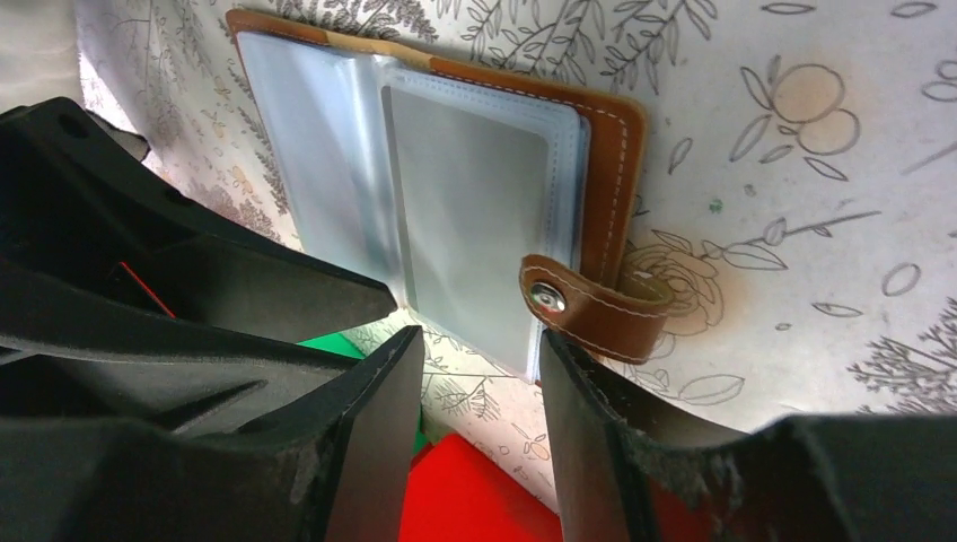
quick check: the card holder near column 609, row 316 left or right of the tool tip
right
